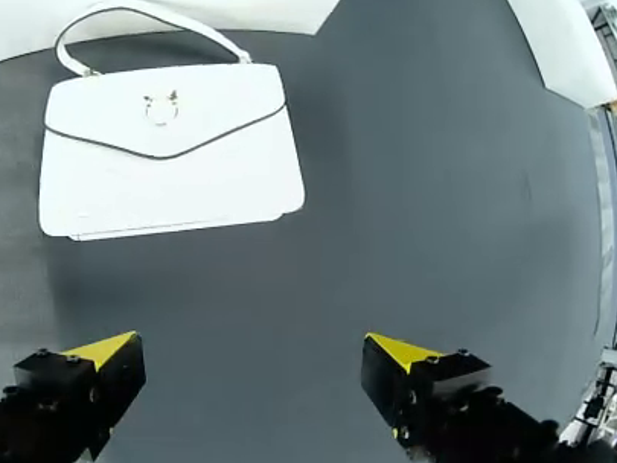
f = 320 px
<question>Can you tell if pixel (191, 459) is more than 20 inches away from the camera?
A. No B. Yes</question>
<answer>A. No</answer>
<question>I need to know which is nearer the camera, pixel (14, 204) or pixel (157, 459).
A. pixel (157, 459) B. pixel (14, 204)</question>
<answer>B. pixel (14, 204)</answer>
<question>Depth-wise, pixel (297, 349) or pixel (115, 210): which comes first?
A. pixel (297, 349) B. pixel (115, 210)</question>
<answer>B. pixel (115, 210)</answer>
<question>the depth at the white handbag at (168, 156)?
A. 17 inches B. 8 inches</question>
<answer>B. 8 inches</answer>
